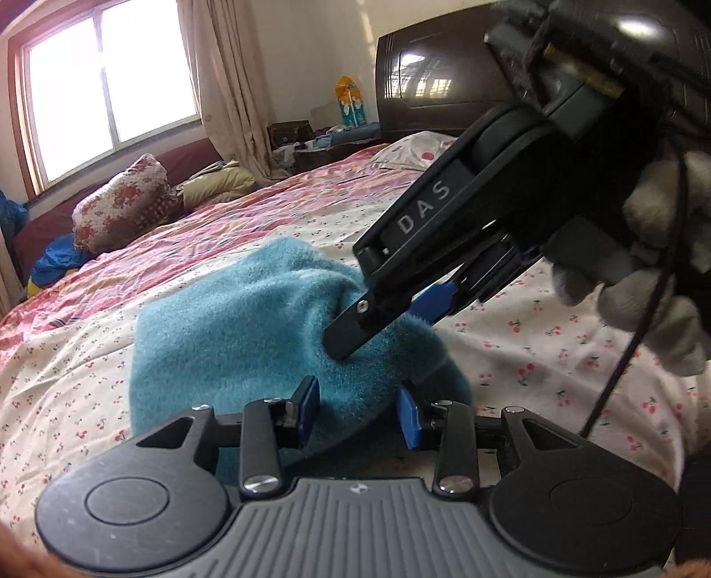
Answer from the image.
Q: Could you check which is nearer to the camera, the spot at pixel (471,367) or the spot at pixel (203,202)?
A: The spot at pixel (471,367)
Q: I'd like to know the distance between the spot at pixel (203,202) and the spot at pixel (329,214). I need it in m.
A: 1.156 meters
Q: Depth reading at the spot at pixel (383,209) in m?
A: 0.690 meters
Q: Range to the spot at pixel (275,340) in m?
A: 0.217 meters
Q: Which one is less deep in the scene, the spot at pixel (329,214) or the spot at pixel (340,129)?
A: The spot at pixel (329,214)
Q: How far back from the lens is the spot at pixel (420,332) in m?
A: 0.178 meters
